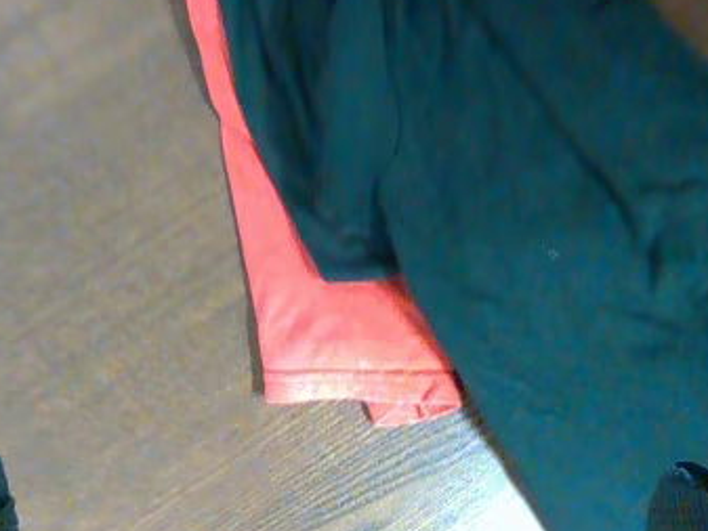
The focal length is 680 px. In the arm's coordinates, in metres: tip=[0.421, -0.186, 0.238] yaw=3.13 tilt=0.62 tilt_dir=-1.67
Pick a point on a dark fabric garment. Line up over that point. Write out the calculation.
Dark fabric garment: at (519, 156)
Where the gripper would land: (302, 408)
Gap right in the picture ≈ 0.103 m
Gap up in the picture ≈ 0.120 m
Picture right, in the arm's axes = (cos(yaw), sin(yaw)) = (cos(3.13), sin(3.13)) = (-1.000, 0.012)
Picture up, in the arm's axes = (-sin(yaw), cos(yaw)) = (-0.012, -1.000)
Move = gap right × picture right + gap up × picture up = 0.103 × (-1.000, 0.012) + 0.120 × (-0.012, -1.000) = (-0.104, -0.119) m
Goal = tip + move = (0.421, -0.186) + (-0.104, -0.119) = (0.317, -0.305) m
Length of the move = √((-0.104)² + (-0.119)²) = 0.158 m
Lined up before the move (within 0.02 m)? 0.158 ≥ 0.02, so no
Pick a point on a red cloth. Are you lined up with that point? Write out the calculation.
Red cloth: at (347, 343)
Where the gripper would land: (302, 408)
Gap right in the picture ≈ 0.022 m
Gap up in the picture ≈ 0.031 m
Picture right, in the arm's axes = (cos(yaw), sin(yaw)) = (cos(3.13), sin(3.13)) = (-1.000, 0.012)
Picture up, in the arm's axes = (-sin(yaw), cos(yaw)) = (-0.012, -1.000)
Move = gap right × picture right + gap up × picture up = 0.022 × (-1.000, 0.012) + 0.031 × (-0.012, -1.000) = (-0.022, -0.031) m
Goal = tip + move = (0.421, -0.186) + (-0.022, -0.031) = (0.399, -0.217) m
Length of the move = √((-0.022)² + (-0.031)²) = 0.038 m
Lined up (within 0.02 m)? 0.038 ≥ 0.02, so no
